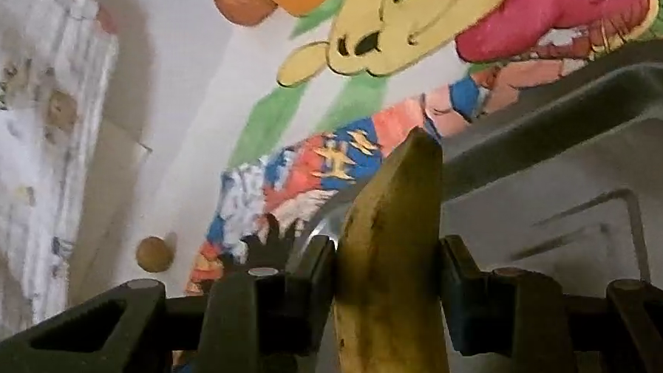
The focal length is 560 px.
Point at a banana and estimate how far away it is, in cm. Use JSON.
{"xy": [389, 332], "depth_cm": 10.7}
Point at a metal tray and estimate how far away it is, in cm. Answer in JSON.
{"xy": [624, 169], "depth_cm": 16.0}
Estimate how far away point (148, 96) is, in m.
0.471
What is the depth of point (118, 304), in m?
0.080
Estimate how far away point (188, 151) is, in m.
0.454
